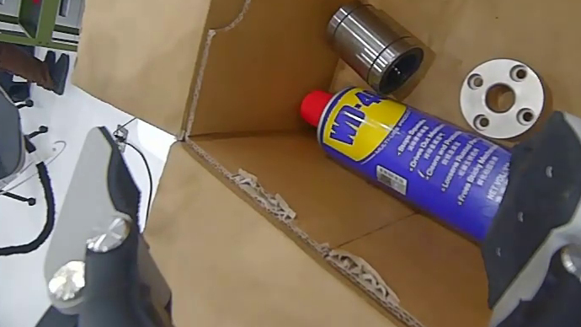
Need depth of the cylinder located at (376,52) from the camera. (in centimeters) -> Somewhere near 31.2cm.
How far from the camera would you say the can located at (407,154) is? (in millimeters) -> I'd estimate 280mm.
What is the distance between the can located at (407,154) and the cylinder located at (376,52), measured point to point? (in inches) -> 3.3in
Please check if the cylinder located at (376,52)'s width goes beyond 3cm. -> yes
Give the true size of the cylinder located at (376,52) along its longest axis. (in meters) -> Best guess, 0.092m.
